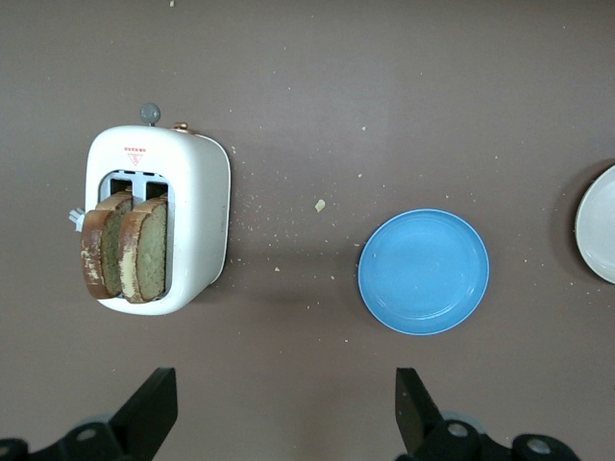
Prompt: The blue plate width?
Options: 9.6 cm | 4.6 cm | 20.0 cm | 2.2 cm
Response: 20.0 cm

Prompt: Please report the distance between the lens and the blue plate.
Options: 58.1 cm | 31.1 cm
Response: 58.1 cm

